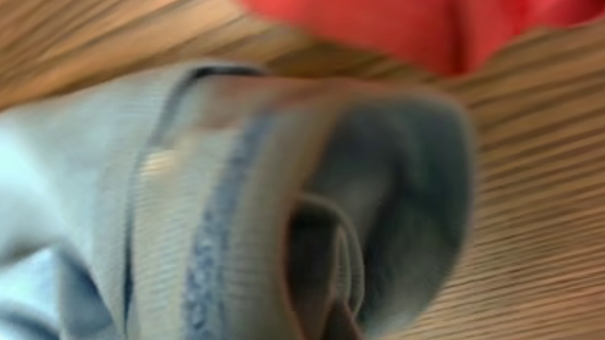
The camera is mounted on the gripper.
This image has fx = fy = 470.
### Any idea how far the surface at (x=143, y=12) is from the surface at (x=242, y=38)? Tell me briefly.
Going straight from the surface at (x=143, y=12) to the surface at (x=242, y=38) covers 33 mm.

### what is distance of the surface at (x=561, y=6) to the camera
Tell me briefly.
The estimated depth of the surface at (x=561, y=6) from the camera is 131 mm.

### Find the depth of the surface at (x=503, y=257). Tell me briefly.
The surface at (x=503, y=257) has a depth from the camera of 167 mm.

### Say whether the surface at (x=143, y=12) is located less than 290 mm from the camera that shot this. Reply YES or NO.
YES.

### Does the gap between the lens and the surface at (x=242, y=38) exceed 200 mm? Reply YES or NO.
NO.

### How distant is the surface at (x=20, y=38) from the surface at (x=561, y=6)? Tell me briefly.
The distance of the surface at (x=561, y=6) from the surface at (x=20, y=38) is about 161 mm.

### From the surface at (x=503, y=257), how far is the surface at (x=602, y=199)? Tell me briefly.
As the crow flies, the surface at (x=503, y=257) to the surface at (x=602, y=199) is 33 mm.

